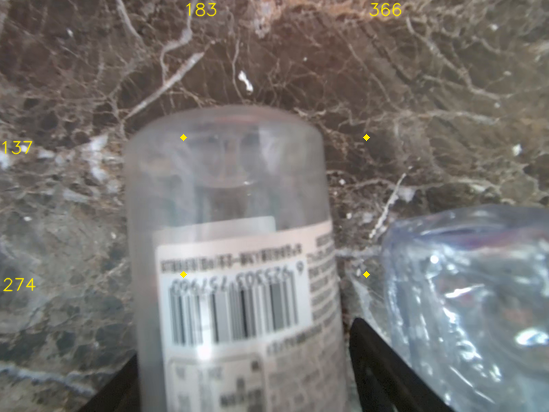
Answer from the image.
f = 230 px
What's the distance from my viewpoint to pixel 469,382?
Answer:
0.106 metres.
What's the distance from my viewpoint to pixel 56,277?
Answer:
0.099 metres.
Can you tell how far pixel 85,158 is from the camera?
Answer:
0.099 metres.
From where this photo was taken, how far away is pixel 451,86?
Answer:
0.106 metres.
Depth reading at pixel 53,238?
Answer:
0.098 metres.
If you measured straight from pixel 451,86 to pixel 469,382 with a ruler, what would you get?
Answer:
0.120 metres.
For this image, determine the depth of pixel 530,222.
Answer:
0.106 metres.
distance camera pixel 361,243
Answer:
0.104 metres.
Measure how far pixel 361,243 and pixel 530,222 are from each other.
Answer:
0.073 metres.
